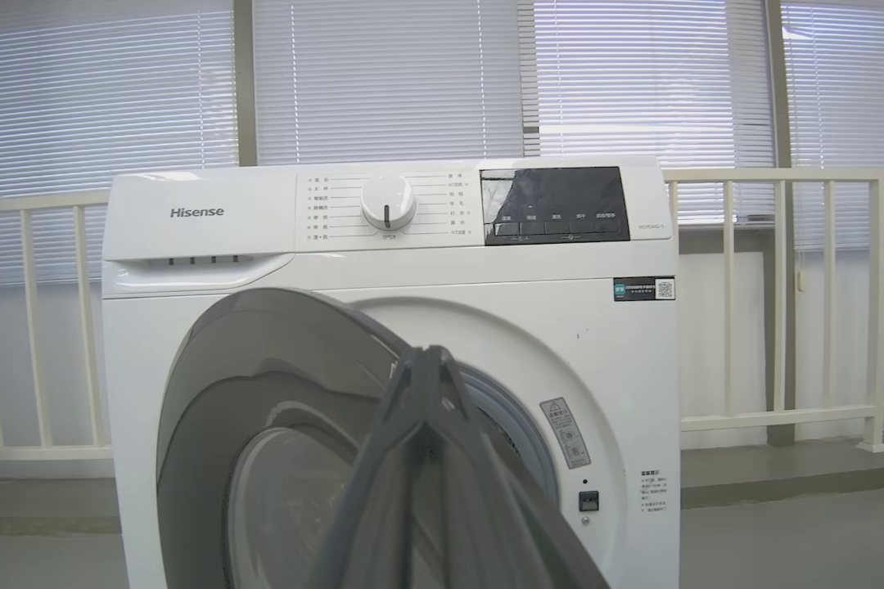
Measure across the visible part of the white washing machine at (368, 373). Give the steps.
Real size: about 55.5 cm
Endpoints: (106, 373), (677, 373)
Apparent size = 677 - 106 = 571 px
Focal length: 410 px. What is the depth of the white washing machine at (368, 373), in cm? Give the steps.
Depth = focal length * real size / apparent size = 410 * 55.5 / 571 = 39.9 cm
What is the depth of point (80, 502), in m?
1.164
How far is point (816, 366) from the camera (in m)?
1.247
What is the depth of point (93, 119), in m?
1.174
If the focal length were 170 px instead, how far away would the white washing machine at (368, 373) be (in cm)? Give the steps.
Depth = focal length * real size / apparent size = 170 * 55.5 / 571 = 16.5 cm
